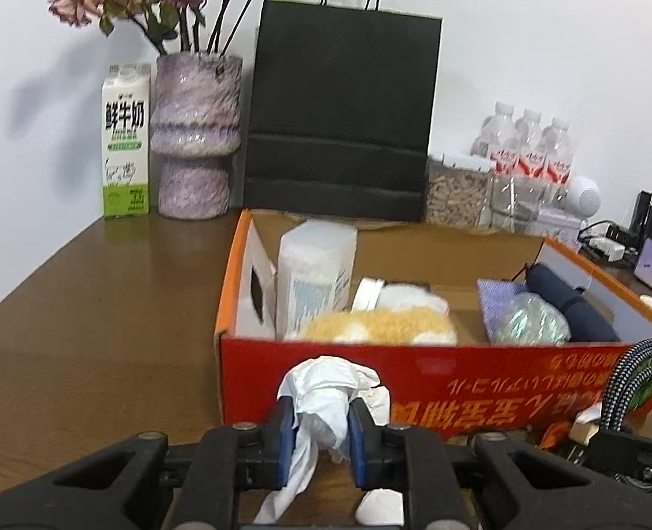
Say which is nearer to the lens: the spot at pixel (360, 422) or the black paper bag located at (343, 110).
spot at pixel (360, 422)
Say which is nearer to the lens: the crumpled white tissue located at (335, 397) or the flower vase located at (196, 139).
crumpled white tissue
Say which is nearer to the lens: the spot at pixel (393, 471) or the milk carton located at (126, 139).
spot at pixel (393, 471)
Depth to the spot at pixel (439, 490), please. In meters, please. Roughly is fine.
0.07
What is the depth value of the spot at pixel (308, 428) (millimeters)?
132
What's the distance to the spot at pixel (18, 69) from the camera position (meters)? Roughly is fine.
0.58
